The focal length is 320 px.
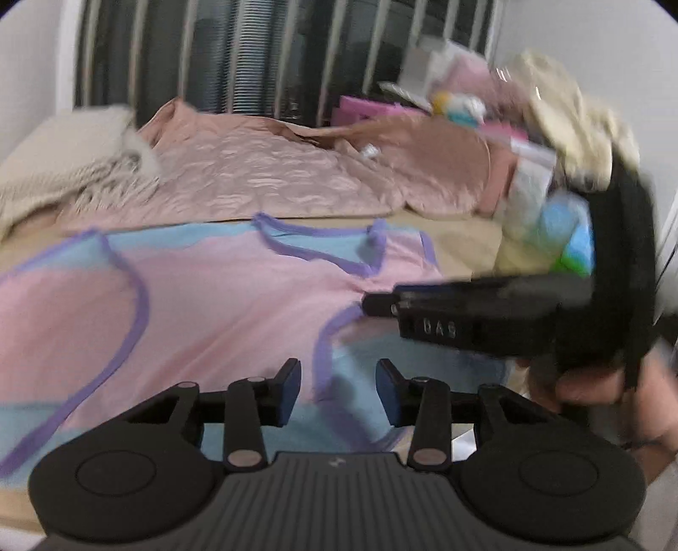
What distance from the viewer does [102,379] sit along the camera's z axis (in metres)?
0.161

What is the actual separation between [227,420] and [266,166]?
532mm

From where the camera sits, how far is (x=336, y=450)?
0.534 ft

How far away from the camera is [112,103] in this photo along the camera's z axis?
1.844 ft

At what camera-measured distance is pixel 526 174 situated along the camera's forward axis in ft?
1.494

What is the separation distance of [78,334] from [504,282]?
31.7 cm

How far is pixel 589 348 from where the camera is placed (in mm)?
105

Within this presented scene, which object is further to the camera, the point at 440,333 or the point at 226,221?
the point at 226,221

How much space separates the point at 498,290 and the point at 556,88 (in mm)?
907

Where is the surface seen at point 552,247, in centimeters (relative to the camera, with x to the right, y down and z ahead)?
(23.1, -4.4, 28.3)

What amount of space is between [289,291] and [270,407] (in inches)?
6.92

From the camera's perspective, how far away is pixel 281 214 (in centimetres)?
37.8

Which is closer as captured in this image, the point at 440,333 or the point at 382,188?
the point at 440,333

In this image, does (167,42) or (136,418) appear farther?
(167,42)

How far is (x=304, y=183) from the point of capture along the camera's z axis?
47.6 centimetres

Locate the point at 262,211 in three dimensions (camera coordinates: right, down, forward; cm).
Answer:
(-9.2, -9.4, 37.4)

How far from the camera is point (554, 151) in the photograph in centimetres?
51.1

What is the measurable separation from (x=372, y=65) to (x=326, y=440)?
978 millimetres

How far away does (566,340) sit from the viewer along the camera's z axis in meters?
0.115

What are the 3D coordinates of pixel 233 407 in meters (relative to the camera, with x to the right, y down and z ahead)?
(-0.028, 0.032, 0.079)

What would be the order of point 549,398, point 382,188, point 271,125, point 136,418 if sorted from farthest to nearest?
point 271,125 → point 382,188 → point 549,398 → point 136,418

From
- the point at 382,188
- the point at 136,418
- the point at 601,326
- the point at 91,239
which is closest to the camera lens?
the point at 136,418

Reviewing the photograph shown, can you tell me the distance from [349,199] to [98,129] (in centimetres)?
42.5
